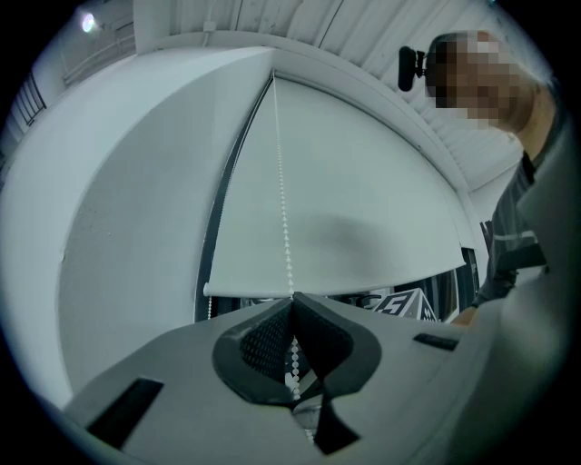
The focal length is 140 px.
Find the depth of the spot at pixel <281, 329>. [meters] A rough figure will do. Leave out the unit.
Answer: 0.08
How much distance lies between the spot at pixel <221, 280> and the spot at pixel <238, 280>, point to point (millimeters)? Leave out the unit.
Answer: 30
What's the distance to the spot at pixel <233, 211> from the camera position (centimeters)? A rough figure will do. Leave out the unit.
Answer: 26
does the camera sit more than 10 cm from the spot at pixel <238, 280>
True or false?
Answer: true
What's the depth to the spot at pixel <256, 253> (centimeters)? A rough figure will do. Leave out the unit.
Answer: 24
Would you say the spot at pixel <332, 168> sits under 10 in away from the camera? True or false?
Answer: false
